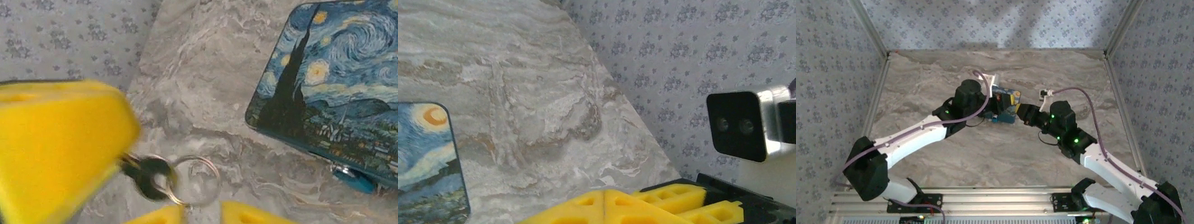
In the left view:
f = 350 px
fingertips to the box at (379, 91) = 0.188 meters
